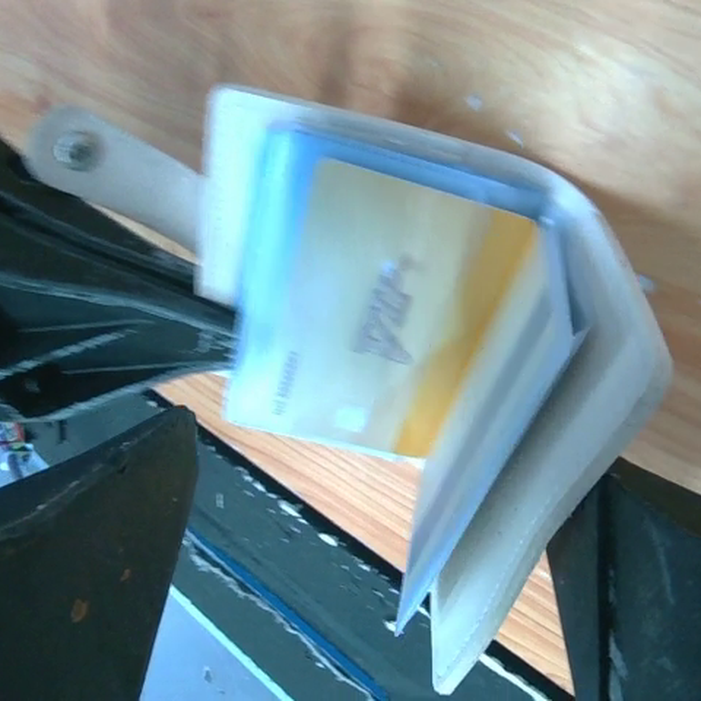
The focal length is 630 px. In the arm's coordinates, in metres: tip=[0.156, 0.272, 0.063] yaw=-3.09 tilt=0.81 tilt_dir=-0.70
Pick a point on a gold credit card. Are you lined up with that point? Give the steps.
Gold credit card: pixel (361, 322)
Where the gripper would land if lowered vertically: (399, 401)
Error right in the picture ~ -0.006 m
Error up in the picture ~ 0.022 m
Picture right, in the arm's axes = (cos(yaw), sin(yaw)) = (cos(-3.09), sin(-3.09)) = (-0.999, -0.052)
Picture up, in the arm's axes = (-sin(yaw), cos(yaw)) = (0.052, -0.999)
Move = error right * picture right + error up * picture up = -0.006 * (-0.999, -0.052) + 0.022 * (0.052, -0.999) = (0.007, -0.022) m
Target = tip + move = (0.156, 0.272) + (0.007, -0.022) = (0.163, 0.250) m
Length of the move = sqrt(0.007**2 + (-0.022)**2) = 0.023 m
Lined up (within 0.02 m)? 0.023 >= 0.02, so no
